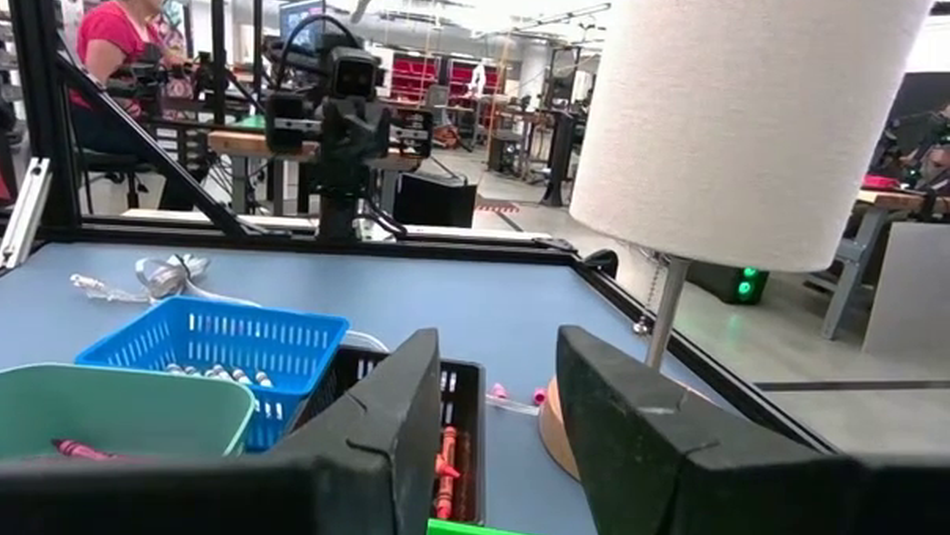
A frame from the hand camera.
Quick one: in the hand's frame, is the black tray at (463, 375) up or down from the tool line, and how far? Move 146 mm down.
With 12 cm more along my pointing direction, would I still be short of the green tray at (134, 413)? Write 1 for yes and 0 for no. 1
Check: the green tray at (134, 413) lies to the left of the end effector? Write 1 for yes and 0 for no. 1
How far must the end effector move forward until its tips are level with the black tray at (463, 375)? Close to 228 mm.
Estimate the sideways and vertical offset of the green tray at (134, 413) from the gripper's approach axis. Move 206 mm left and 138 mm down.
